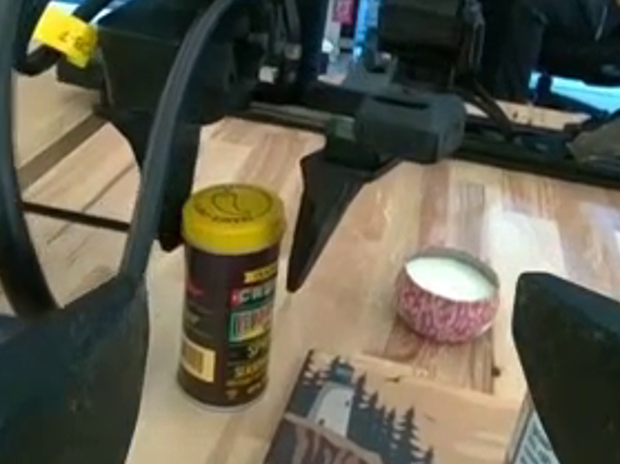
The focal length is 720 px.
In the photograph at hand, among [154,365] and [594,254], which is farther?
[594,254]

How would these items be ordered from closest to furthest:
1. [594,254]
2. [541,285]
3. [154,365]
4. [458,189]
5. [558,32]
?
[541,285] < [154,365] < [594,254] < [458,189] < [558,32]

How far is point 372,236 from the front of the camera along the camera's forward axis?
0.546 m

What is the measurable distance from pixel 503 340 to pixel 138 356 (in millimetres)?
384

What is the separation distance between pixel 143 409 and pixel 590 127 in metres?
0.484

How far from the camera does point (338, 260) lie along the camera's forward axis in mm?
509

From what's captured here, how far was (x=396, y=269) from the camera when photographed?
20.12 inches

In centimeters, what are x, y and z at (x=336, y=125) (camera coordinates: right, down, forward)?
(1.0, -4.3, 29.0)

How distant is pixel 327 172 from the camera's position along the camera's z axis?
296 mm

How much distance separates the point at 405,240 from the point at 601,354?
0.463m

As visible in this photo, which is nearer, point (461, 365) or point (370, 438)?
point (370, 438)

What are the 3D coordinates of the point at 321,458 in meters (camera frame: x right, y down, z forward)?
(0.004, 0.106, 0.347)

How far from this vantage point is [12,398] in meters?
0.066

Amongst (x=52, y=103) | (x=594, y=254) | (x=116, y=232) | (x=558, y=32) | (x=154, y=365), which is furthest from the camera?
(x=558, y=32)

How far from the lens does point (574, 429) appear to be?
91 millimetres

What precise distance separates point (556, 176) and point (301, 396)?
390 millimetres

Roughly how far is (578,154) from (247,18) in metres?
0.501

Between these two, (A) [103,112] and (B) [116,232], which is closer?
(A) [103,112]

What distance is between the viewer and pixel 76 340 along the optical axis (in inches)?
3.12

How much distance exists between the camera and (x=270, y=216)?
0.330 meters

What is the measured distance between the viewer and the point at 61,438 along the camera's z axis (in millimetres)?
74

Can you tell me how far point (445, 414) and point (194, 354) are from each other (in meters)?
0.133

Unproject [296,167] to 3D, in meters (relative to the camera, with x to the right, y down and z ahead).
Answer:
(-0.013, -0.057, 0.627)
